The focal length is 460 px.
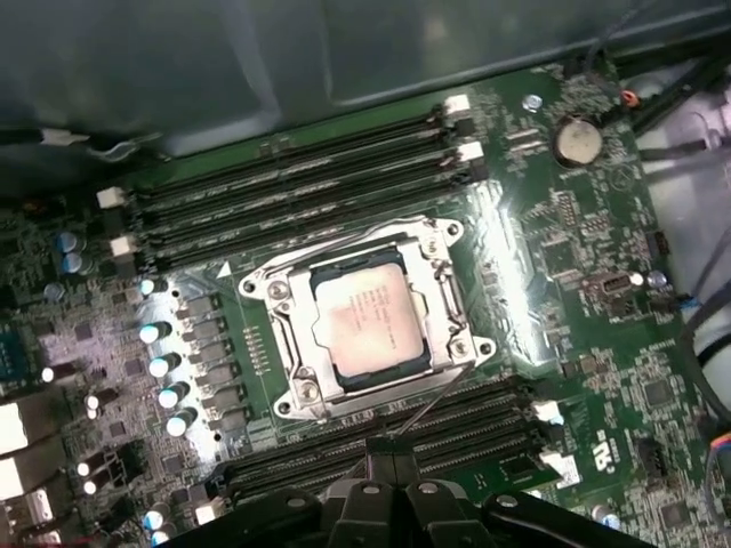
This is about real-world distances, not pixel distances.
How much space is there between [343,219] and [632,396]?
15.8 centimetres

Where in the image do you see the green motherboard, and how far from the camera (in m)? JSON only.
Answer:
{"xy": [572, 332], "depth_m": 0.209}

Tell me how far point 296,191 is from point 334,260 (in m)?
0.035

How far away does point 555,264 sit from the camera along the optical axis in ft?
0.683

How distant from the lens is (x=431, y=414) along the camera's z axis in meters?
0.202

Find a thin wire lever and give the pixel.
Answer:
(441,395)

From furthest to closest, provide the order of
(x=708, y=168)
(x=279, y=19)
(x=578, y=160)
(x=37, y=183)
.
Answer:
1. (x=708, y=168)
2. (x=578, y=160)
3. (x=37, y=183)
4. (x=279, y=19)

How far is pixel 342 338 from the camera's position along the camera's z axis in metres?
0.195

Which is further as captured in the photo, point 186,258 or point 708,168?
point 708,168

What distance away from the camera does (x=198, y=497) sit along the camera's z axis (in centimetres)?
18.1

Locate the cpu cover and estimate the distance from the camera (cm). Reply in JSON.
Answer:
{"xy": [444, 299], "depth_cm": 19.9}

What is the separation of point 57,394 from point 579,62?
0.274 metres

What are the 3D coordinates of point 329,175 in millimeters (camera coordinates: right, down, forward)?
(-15, -46, 200)

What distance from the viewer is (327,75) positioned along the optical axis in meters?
0.165

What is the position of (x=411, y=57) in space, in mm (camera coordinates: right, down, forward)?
(18, -83, 170)

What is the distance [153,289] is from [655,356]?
230 millimetres

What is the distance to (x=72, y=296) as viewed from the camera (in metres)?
0.196

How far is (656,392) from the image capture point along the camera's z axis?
211 mm

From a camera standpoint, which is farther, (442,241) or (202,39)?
(442,241)

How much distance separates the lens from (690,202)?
22.6 cm
